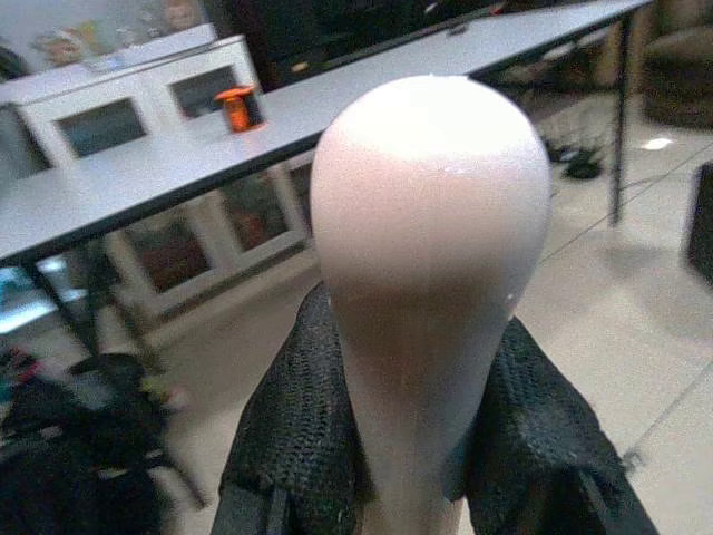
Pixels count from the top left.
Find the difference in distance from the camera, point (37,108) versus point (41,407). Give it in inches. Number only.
9.9

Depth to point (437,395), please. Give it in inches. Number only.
2.3

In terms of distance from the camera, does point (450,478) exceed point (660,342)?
no

